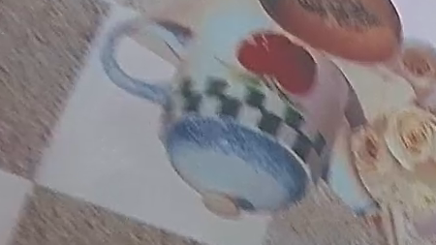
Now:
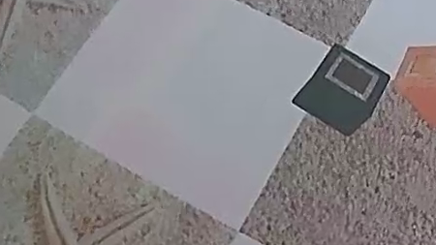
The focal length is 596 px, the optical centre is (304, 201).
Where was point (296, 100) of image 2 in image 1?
out of view
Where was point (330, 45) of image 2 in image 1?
out of view
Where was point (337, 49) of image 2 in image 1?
out of view
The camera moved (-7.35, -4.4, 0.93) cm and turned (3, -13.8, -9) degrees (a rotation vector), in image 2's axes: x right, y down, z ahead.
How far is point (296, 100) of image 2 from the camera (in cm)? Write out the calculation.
Match in image 1: out of view, so can't triangulate
Depth ≈ 16.0 cm
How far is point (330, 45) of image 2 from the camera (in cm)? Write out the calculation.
Match in image 1: out of view, so can't triangulate
Depth ≈ 16.6 cm
